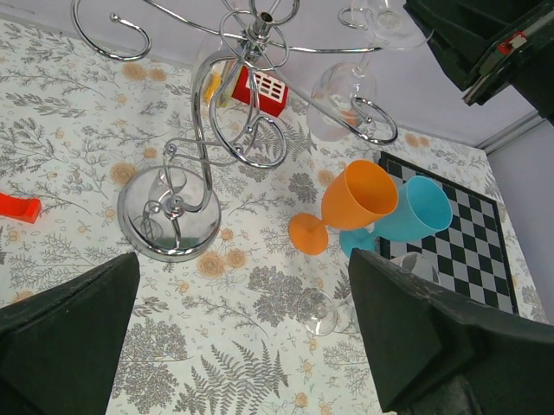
> I need to know if point (408, 131) is closer than 1.7 metres to the camera. True or false?
True.
> I need to know if point (31, 183) is closer than 0.2 metres to the camera. True or false?
False.
> I need to know if point (51, 62) is closer than 1 metre to the camera. True or false?
True.
